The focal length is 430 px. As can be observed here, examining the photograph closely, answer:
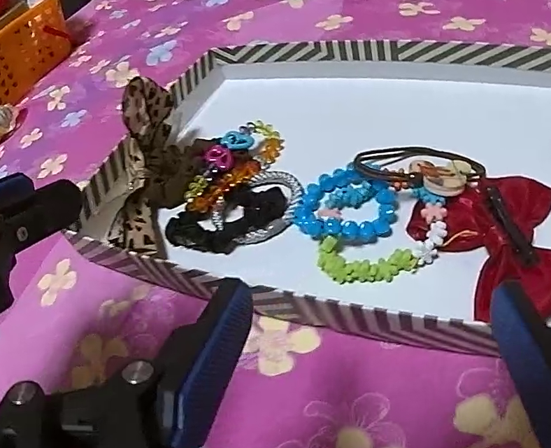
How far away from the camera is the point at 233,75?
0.396 meters

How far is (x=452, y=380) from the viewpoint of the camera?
0.559 feet

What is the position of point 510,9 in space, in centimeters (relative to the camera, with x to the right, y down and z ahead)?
(24.7, -23.1, 36.8)

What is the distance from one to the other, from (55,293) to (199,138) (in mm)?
160

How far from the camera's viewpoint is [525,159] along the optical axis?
0.233m

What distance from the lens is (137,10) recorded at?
70.6cm

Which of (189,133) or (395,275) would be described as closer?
(395,275)

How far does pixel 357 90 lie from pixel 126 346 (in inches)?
10.00

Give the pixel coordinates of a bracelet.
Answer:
(345,207)

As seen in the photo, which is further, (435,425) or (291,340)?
(291,340)

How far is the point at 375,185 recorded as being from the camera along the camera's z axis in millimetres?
242

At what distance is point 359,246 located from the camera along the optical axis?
0.232 meters

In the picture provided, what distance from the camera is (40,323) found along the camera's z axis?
0.270 meters

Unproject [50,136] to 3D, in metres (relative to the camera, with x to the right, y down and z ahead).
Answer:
(-0.277, -0.094, 0.460)

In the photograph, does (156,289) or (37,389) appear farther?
(156,289)

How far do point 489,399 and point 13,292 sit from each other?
13.23 inches

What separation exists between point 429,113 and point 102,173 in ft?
0.803

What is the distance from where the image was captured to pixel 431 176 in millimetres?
221
